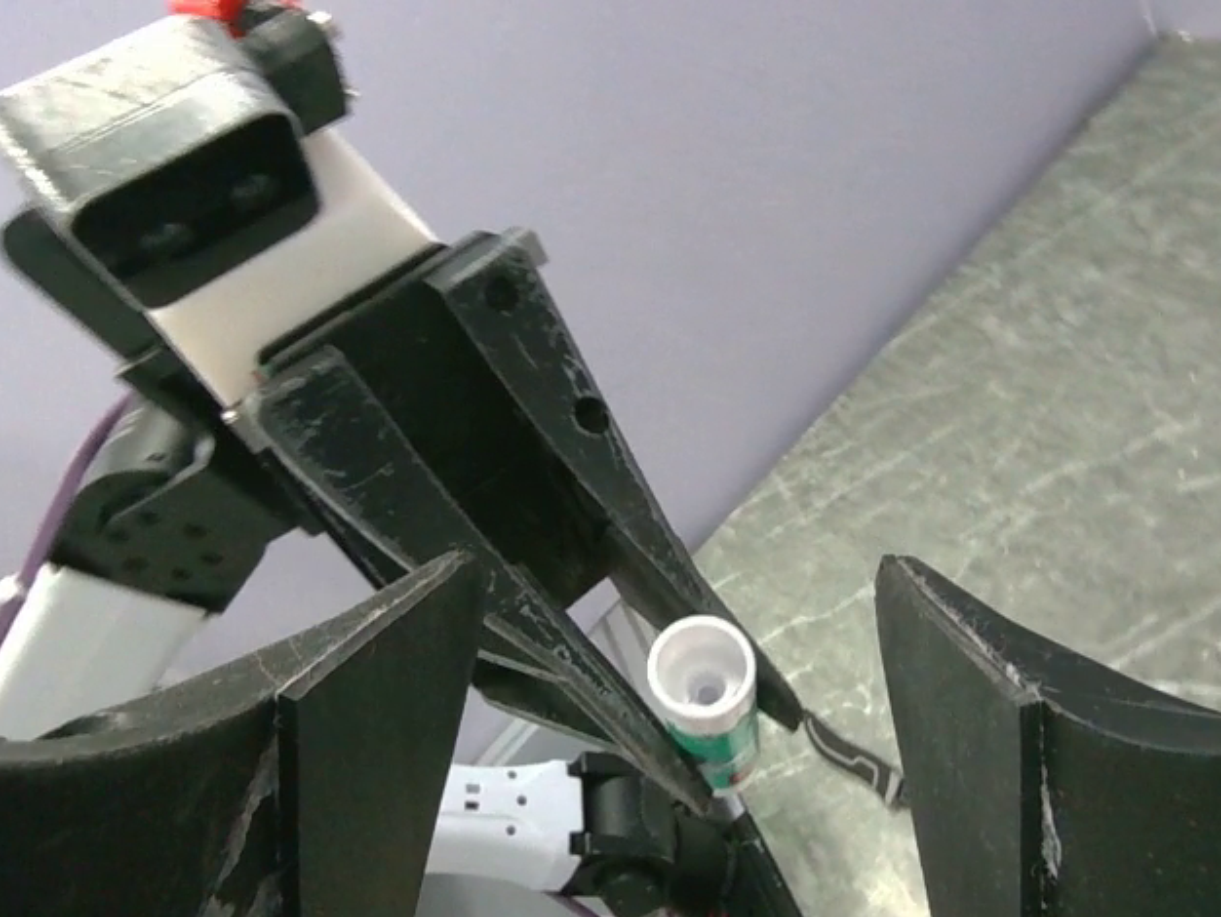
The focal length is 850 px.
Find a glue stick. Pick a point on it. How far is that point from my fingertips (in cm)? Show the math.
Where the fingertips would meet: pixel (680, 571), depth ≈ 14.9 cm
Glue stick: pixel (701, 662), depth ≈ 16.6 cm
Ahead = object depth - fingertip depth = 16.6 - 14.9 = 1.7 cm
Right of the fingertips ≈ 0.3 cm
Down from the fingertips ≈ 2.0 cm
Total distance = sqrt(ahead^2 + right^2 + down^2) = sqrt(1.7^2 + 0.3^2 + 2.0^2) = 2.6 cm
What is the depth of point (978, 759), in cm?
9.3
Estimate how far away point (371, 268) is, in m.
0.189
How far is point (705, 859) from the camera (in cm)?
56.5
